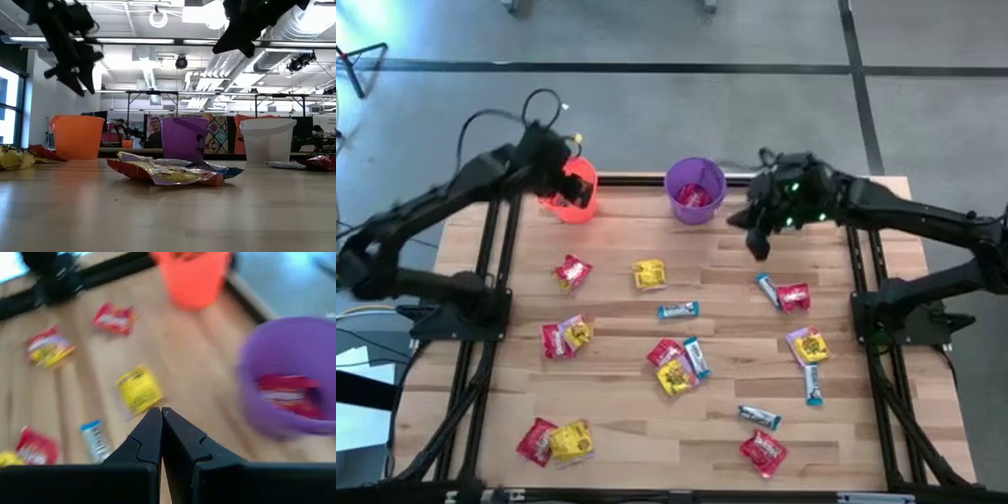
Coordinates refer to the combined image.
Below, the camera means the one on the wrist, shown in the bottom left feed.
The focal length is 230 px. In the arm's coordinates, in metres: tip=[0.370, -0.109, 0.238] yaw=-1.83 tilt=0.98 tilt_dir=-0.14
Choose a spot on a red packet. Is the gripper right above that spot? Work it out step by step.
Red packet: pixel (288, 389)
Going straight down, the gripper lands at: (182, 494)
Error right in the image ≈ 0.166 m
Error up in the image ≈ 0.127 m
Image right, in the arm's axes = (cos(yaw), sin(yaw)) = (cos(-1.83), sin(-1.83)) = (-0.256, -0.967)
Image up, in the arm's axes = (-sin(yaw), cos(yaw)) = (0.967, -0.256)
Move = error right × image right + error up × image up = 0.166 × (-0.256, -0.967) + 0.127 × (0.967, -0.256) = (0.080, -0.193) m
Target = tip + move = (0.370, -0.109) + (0.080, -0.193) = (0.450, -0.302) m
Distance to move = √(0.080² + (-0.193)²) = 0.209 m
Lined up (within 0.02 m)? 0.209 ≥ 0.02, so no
